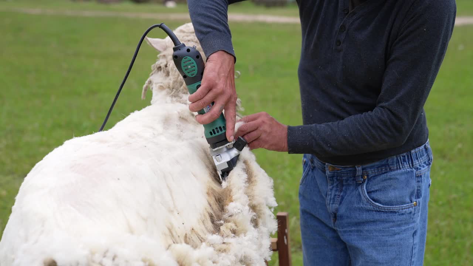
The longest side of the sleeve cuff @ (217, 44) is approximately 0.08m.
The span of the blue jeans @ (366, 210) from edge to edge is 0.36m.
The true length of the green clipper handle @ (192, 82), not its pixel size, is 0.27m.
